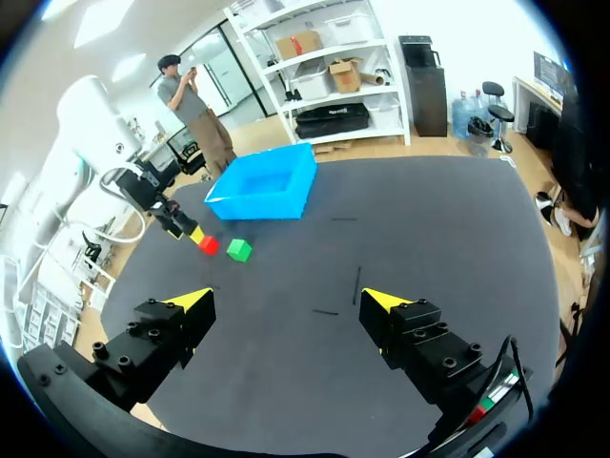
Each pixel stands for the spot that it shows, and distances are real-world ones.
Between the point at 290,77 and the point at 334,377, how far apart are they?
230.0cm

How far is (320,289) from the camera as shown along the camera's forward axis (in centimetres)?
27.8

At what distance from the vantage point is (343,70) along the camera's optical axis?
3.755 feet

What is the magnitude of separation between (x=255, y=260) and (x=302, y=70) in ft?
5.666

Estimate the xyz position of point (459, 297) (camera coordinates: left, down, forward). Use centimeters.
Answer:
(-21.5, 9.7, 18.2)

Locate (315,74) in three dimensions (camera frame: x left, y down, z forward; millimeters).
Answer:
(-160, -1132, 1245)

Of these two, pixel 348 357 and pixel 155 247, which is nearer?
pixel 348 357

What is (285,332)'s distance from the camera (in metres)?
0.252

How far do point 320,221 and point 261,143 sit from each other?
2455 mm

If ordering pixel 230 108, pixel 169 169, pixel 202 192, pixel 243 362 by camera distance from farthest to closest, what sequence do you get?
pixel 230 108, pixel 202 192, pixel 169 169, pixel 243 362

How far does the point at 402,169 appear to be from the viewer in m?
0.368

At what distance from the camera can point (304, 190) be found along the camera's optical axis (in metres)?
0.399

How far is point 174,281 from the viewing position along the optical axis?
40.6 cm

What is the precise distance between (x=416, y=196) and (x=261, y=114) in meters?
3.749

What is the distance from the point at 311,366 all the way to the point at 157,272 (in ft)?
1.536

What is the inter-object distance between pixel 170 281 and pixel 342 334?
0.407m

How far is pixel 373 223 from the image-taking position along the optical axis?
0.317m

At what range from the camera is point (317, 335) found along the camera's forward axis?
234mm

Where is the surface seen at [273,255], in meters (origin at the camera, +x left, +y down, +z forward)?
(0.037, 0.058, 0.355)

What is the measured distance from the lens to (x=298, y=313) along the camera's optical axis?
0.266 metres

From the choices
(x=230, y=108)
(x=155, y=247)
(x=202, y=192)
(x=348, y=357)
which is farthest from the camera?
(x=230, y=108)

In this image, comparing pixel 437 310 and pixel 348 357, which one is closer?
pixel 437 310

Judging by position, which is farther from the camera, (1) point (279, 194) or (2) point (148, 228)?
(2) point (148, 228)
